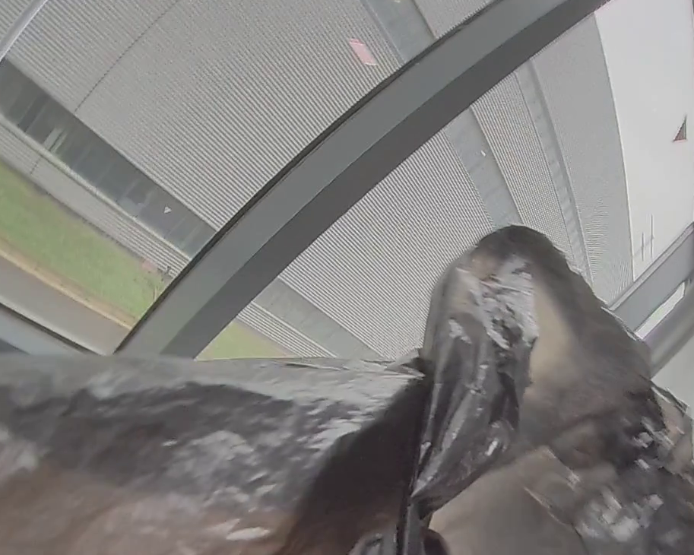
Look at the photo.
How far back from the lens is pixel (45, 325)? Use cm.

66.6 cm.

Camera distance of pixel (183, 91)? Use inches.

22.6 in.

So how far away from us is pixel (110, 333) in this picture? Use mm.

733 mm.

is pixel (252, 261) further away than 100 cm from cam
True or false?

False.

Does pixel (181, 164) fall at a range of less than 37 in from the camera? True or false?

True.

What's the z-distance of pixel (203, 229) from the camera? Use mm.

704 mm.

